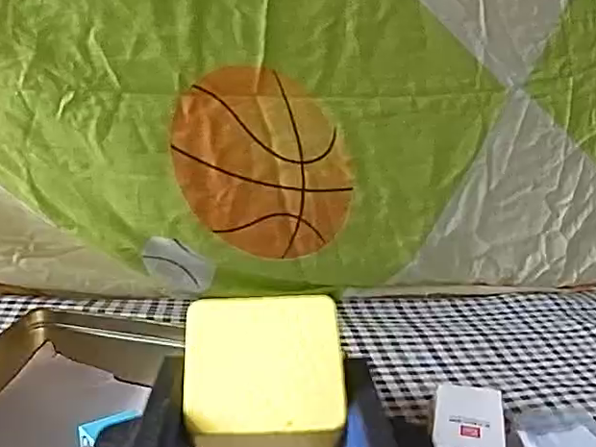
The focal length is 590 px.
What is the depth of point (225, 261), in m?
0.504
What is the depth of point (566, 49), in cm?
51.1
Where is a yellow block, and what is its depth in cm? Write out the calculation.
Position in the image: (260, 360)
Opposite edges: (184, 386), (342, 380)
Size in the image = sqrt((342 - 184)**2 + (386 - 380)**2) = 158 px
Real size ~ 2.9 cm
Distance = focal length * real size / size in the image = 590 * 2.9 / 158 = 10.8 cm
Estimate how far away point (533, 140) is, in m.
0.524
